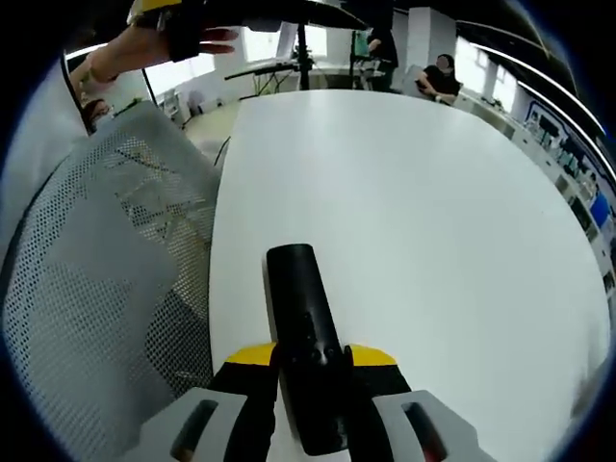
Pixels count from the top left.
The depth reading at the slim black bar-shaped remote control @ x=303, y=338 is 11.3 cm.
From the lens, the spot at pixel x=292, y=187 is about 22.2 cm away.
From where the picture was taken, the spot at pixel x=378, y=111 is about 40.4 cm away.
